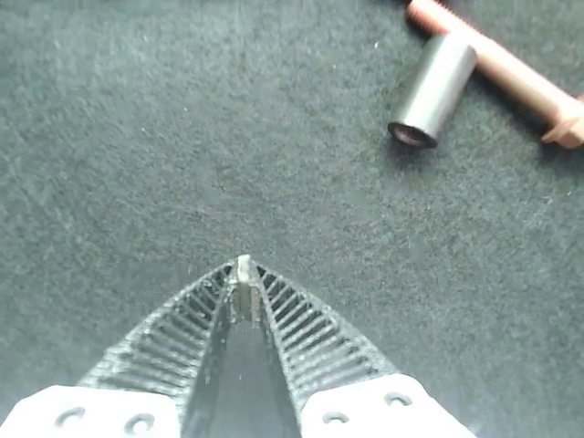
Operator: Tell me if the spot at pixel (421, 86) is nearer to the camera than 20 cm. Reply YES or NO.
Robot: YES.
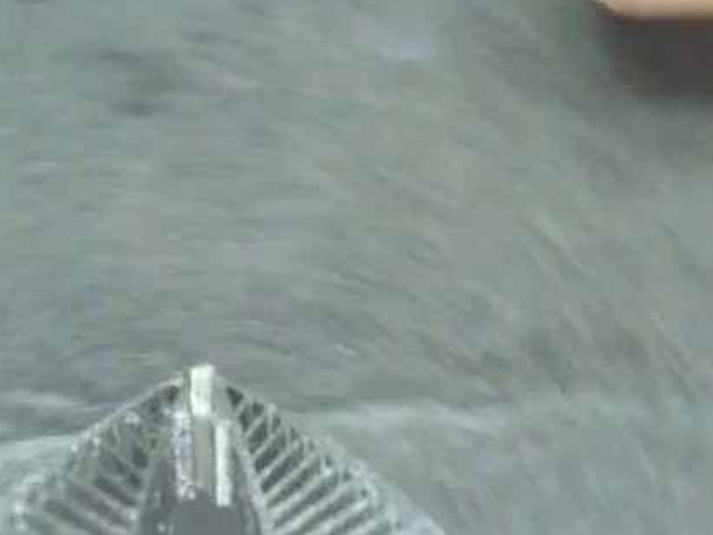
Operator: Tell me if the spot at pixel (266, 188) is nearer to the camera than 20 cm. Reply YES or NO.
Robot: YES.
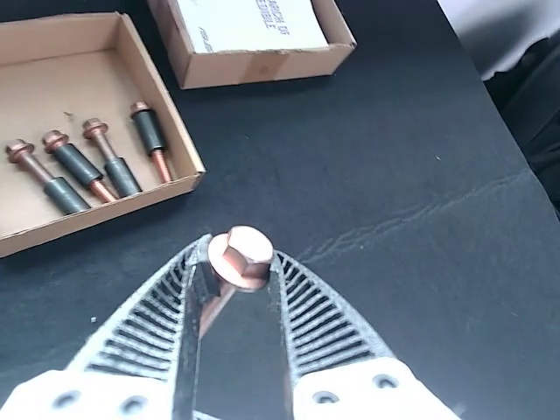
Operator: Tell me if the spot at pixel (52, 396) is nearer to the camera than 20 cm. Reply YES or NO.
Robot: YES.
